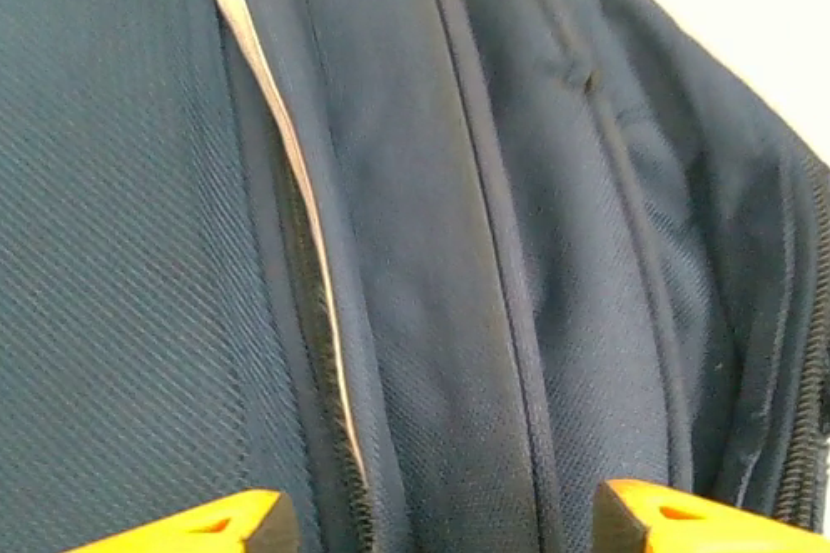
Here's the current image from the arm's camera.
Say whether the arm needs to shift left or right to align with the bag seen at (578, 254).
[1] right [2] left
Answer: 1
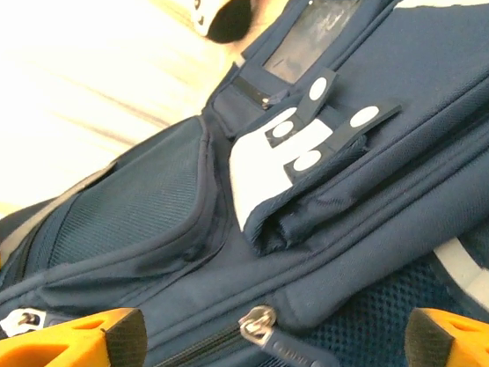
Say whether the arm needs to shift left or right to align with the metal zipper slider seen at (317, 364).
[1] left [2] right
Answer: 2
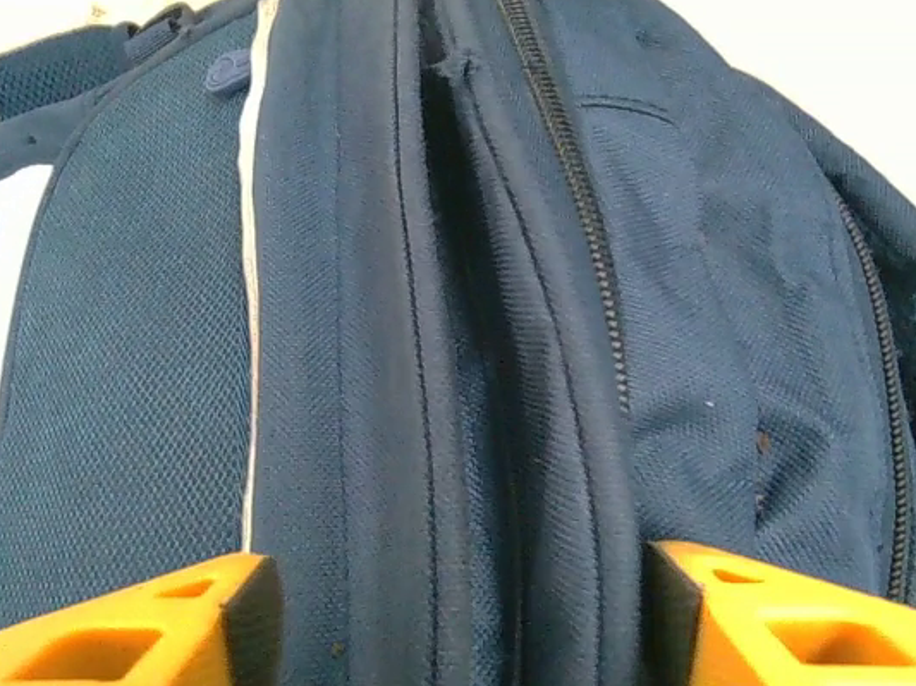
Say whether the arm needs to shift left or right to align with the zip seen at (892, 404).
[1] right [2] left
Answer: 1
